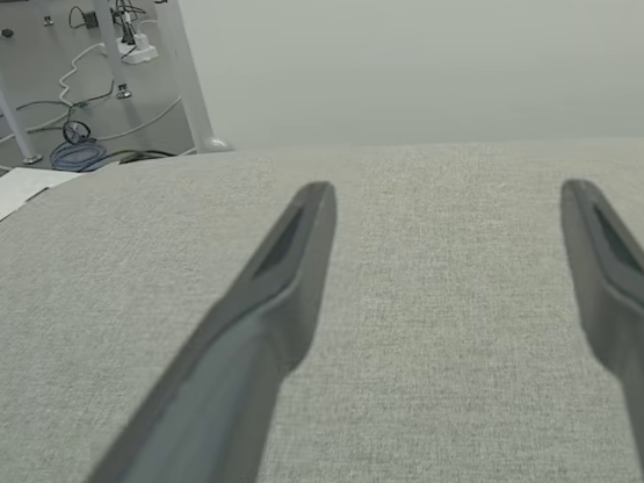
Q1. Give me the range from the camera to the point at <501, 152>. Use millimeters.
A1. 413 millimeters

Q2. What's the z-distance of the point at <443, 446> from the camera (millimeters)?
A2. 230 millimeters

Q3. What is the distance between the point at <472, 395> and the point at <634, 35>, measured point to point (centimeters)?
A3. 51.1 centimeters

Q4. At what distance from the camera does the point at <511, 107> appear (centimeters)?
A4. 64.7 centimeters

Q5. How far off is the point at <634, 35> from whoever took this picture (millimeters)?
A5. 558 millimeters

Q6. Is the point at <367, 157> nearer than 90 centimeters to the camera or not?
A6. yes

